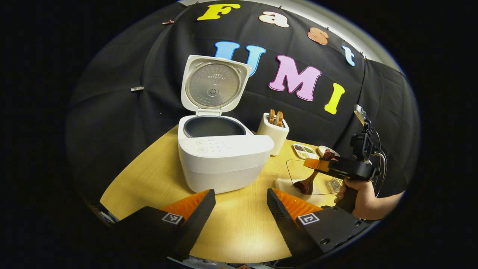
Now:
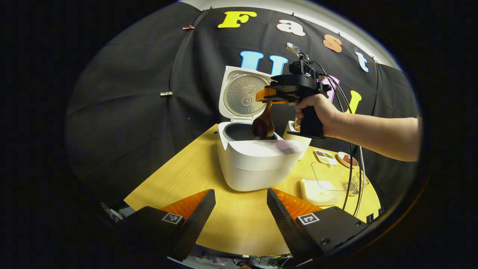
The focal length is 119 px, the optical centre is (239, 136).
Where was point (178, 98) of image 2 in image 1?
[149, 92]
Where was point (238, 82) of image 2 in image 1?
[202, 71]
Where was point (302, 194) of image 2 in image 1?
hidden
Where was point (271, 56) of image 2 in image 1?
[248, 46]
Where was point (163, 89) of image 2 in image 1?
[134, 84]
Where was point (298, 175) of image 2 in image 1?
[274, 173]
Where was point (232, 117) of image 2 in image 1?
[197, 110]
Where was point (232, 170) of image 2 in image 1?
[188, 172]
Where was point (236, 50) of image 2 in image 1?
[211, 41]
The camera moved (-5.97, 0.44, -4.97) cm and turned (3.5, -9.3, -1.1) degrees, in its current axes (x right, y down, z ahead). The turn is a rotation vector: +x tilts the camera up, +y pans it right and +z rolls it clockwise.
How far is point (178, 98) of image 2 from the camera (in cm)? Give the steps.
Match in image 1: (149, 92)
Lens distortion: too large to triangulate
Depth by eye ≈ 79.3 cm
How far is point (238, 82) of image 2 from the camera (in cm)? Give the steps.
Match in image 1: (202, 71)
Lens distortion: too large to triangulate
Depth by eye ≈ 42.1 cm
